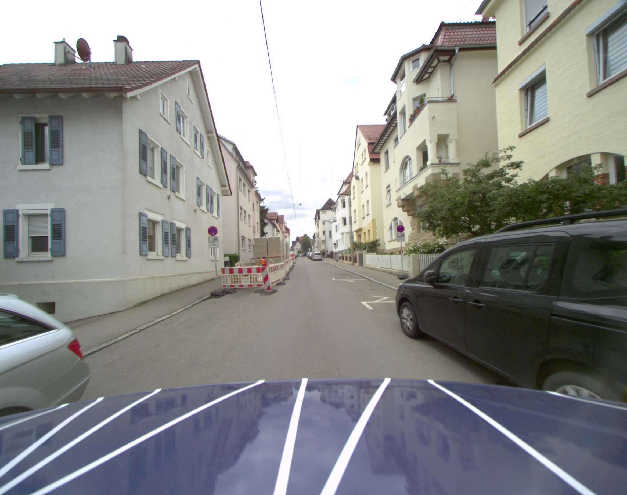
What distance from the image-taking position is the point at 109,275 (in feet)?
24.5

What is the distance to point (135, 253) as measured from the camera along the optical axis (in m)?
8.19

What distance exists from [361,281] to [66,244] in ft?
41.1

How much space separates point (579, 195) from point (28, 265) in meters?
14.5

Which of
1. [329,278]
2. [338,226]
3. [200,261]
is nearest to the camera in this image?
[200,261]

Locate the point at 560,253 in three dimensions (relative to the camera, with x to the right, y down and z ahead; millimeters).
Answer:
(2010, 52, 2065)

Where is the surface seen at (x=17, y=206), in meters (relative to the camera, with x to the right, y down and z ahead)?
(-9.38, -1.30, 7.46)

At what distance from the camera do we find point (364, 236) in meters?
30.9

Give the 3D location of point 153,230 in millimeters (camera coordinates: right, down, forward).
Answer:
(-6415, -673, 9602)

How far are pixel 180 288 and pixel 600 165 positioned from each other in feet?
47.8

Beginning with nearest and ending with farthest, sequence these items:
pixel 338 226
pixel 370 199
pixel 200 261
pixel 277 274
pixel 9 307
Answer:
pixel 9 307, pixel 277 274, pixel 200 261, pixel 370 199, pixel 338 226

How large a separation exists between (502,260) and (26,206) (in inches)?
478

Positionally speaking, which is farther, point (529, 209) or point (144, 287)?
point (144, 287)

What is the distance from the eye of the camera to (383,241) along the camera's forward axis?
88.0 feet

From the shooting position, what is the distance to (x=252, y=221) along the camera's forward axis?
92.5 ft

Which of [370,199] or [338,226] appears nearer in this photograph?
[370,199]

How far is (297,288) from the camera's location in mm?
11352

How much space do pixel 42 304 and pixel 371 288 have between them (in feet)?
38.6

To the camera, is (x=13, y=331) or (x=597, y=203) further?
(x=597, y=203)

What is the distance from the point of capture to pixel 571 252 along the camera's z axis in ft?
6.76

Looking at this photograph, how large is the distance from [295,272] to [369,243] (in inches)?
447

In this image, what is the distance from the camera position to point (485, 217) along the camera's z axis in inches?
273

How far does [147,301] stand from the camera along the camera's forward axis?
8417 millimetres
